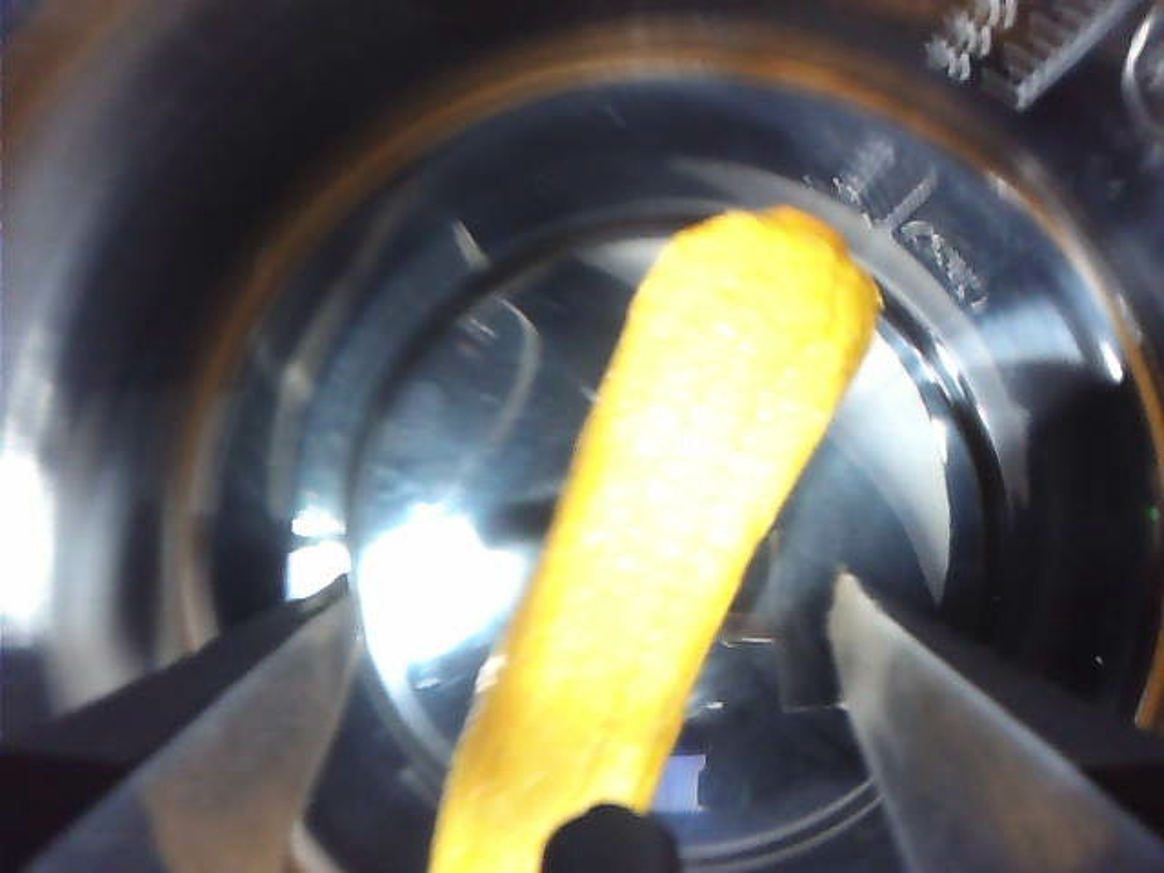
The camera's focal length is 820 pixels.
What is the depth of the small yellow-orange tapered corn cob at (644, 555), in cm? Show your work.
Physical size: about 3.0 cm
Endpoints: (556, 513), (733, 598)
Apparent size = sqrt((733 - 556)^2 + (598 - 513)^2) = 196 px
Distance = focal length * physical size / apparent size = 820 * 3.0 / 196 = 12.6 cm
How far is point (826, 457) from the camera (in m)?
0.176
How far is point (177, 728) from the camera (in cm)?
8.4
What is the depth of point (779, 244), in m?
0.123
